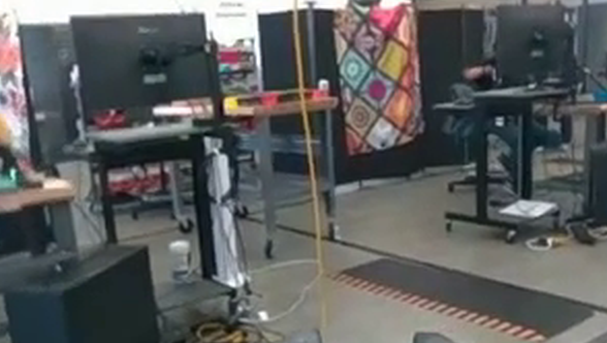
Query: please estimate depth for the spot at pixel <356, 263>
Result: 13.2 ft
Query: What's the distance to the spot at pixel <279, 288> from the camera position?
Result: 12.2 ft
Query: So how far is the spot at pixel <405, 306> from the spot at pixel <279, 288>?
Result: 2.5 ft
